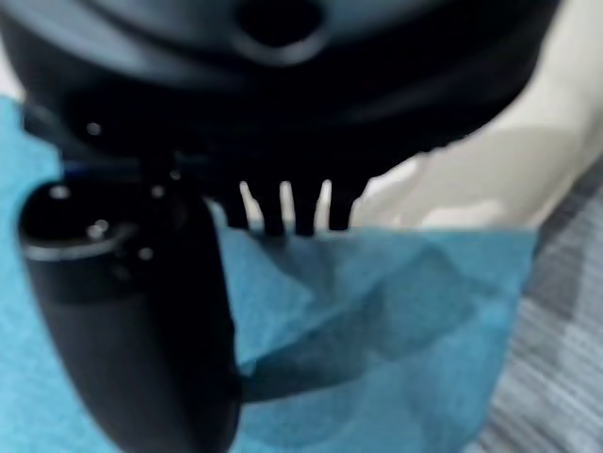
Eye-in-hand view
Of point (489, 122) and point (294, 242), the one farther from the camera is point (294, 242).
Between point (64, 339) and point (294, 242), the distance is 12.3 centimeters.
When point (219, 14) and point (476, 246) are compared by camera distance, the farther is point (476, 246).
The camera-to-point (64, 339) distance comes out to 6.2 centimeters.
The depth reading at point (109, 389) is 6.8 centimeters.
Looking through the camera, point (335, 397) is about 15.0 centimeters away.
